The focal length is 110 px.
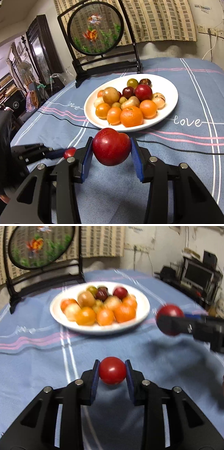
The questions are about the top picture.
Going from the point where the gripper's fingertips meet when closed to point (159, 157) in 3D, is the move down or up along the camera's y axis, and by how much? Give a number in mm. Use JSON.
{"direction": "down", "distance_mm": 38}

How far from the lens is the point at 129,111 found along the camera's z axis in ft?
0.655

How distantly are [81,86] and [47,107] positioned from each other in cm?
20.2

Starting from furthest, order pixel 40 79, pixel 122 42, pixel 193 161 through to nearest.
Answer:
pixel 40 79, pixel 122 42, pixel 193 161

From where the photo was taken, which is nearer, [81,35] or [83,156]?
[83,156]

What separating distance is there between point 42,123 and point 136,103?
36.5cm

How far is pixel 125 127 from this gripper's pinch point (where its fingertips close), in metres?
0.098

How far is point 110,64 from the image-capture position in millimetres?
496

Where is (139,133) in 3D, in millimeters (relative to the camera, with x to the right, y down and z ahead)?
(57, 43, 208)

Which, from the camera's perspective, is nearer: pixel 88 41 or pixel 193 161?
pixel 193 161

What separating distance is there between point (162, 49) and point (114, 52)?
0.530 metres

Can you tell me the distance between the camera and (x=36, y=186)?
0.138 ft

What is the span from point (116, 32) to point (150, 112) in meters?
0.397

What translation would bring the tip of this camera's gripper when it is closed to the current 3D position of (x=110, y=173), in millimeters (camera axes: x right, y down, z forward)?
(-5, 68, 32)

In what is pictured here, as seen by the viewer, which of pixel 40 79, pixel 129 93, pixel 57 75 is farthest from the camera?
pixel 40 79

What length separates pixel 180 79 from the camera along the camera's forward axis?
0.295 m

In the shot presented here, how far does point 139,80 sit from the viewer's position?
1.082ft

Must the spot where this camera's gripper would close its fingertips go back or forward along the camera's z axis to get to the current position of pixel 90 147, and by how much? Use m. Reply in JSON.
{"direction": "back", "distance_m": 0.027}

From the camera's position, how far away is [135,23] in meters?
0.694

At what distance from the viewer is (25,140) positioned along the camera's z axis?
0.997 feet

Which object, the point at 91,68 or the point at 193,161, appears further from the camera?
the point at 91,68

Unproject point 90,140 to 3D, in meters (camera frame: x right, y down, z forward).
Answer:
(-0.024, 0.032, 0.114)

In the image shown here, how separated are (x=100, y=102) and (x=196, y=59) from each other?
55.4 cm

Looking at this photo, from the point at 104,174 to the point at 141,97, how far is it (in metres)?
0.174

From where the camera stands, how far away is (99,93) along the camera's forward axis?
1.033ft

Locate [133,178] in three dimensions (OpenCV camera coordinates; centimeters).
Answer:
(3.4, 10.5, 14.1)

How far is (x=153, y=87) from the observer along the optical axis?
1.006ft
